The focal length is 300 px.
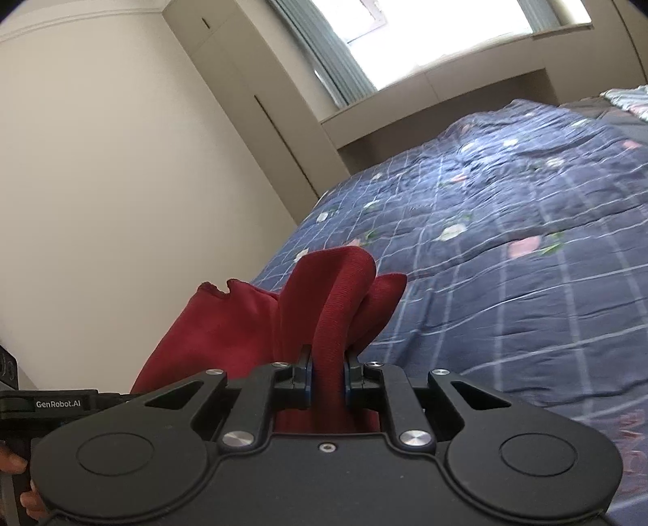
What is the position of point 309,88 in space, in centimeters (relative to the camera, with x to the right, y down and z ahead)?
(-11.7, -121.5, 166.3)

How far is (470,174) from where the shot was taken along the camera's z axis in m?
0.579

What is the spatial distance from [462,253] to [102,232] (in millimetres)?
1333

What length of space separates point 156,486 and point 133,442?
1.5 cm

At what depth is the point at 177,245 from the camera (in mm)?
1341

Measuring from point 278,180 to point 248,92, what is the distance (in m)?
0.647

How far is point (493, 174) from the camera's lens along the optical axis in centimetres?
49.9

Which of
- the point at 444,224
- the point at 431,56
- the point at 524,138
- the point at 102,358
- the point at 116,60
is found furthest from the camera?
the point at 431,56

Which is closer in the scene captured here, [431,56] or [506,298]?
[506,298]

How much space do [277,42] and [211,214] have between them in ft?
3.986

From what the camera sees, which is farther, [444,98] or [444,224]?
[444,98]

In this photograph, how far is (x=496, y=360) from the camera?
207 millimetres

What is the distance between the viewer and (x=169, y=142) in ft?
4.533

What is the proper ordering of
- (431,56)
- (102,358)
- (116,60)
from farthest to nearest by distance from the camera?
(431,56) → (116,60) → (102,358)

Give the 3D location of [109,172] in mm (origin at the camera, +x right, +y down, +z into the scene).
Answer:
(-1020, -491, 1077)

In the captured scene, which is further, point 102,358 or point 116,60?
point 116,60

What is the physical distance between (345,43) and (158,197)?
1.586 m

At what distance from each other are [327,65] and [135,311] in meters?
1.945

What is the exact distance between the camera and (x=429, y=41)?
5.059 ft

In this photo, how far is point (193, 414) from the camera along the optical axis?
0.062m

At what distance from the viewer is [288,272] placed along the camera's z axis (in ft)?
2.186

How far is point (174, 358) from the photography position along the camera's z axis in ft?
0.674

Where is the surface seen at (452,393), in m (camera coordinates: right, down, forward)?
(0.034, 0.031, 0.073)
